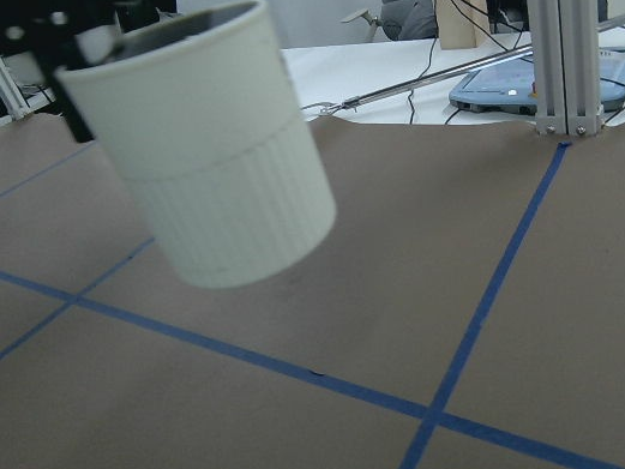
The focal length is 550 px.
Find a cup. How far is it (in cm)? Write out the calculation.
Pixel: (217, 166)
Edges: (123, 181), (303, 118)
Span in pixels = sqrt((303 - 123)^2 + (181 - 118)^2) = 191 px
Actual span ≈ 8.0 cm
Depth = focal length * actual span / span in pixels = 550 * 8.0 / 191 = 23.0 cm
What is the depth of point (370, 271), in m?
0.490
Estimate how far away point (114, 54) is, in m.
0.227
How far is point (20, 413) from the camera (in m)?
0.430
